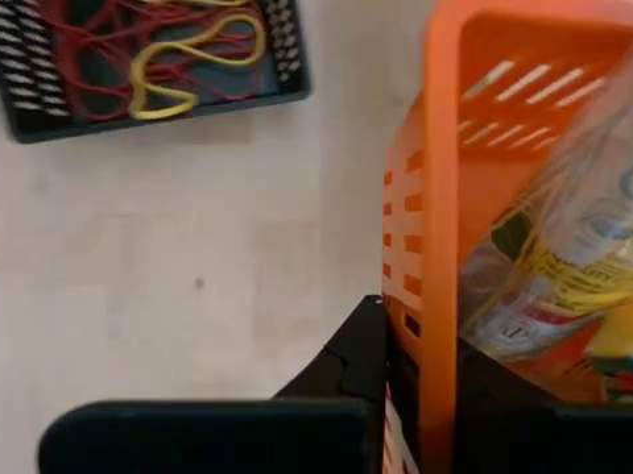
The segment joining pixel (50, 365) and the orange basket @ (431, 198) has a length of 30.3 cm.
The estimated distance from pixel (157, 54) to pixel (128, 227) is 10.9 cm.
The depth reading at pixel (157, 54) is 26.7 cm.
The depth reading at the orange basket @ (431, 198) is 6.5 cm.
